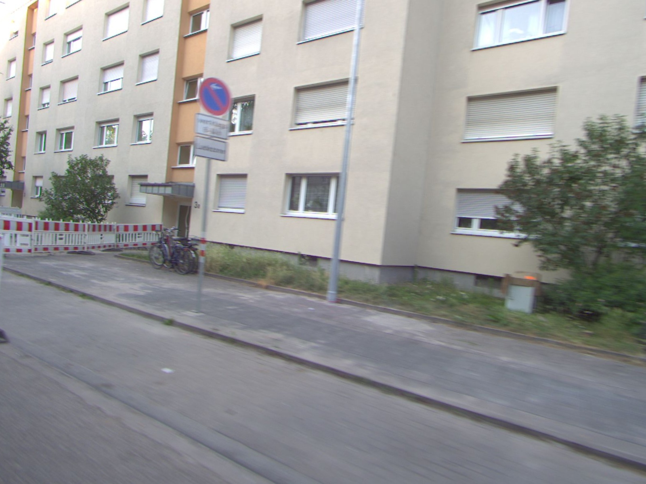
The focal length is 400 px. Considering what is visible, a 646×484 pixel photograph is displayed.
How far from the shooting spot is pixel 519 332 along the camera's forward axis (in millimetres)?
7132

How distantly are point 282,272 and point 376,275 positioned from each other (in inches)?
107

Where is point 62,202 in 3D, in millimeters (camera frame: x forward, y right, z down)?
(16952, -11092, -1624)

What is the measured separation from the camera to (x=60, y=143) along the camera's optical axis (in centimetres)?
2437

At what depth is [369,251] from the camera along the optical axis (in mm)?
11426

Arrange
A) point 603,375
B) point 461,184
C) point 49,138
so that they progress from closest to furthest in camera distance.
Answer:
point 603,375 < point 461,184 < point 49,138

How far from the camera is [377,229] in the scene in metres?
11.3

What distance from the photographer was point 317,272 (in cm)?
1091

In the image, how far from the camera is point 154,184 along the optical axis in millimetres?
15830

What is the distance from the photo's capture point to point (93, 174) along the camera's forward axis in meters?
17.1

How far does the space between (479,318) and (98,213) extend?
16.6m

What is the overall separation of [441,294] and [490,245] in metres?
3.16

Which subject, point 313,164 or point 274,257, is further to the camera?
point 313,164

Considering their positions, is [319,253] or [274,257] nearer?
[274,257]

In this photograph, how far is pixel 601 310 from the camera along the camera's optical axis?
766cm

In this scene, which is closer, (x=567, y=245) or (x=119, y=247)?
(x=567, y=245)

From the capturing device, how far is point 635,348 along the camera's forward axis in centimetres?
666

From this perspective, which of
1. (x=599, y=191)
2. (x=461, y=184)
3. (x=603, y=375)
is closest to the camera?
(x=603, y=375)

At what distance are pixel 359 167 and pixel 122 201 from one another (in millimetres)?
13188

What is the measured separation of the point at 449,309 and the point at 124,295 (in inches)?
256

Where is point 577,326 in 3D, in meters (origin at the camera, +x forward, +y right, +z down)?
(7.82, 5.01, 1.61)

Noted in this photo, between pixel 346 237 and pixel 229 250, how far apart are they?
373 centimetres

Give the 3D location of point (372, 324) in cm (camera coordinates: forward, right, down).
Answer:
(709, 89, 142)
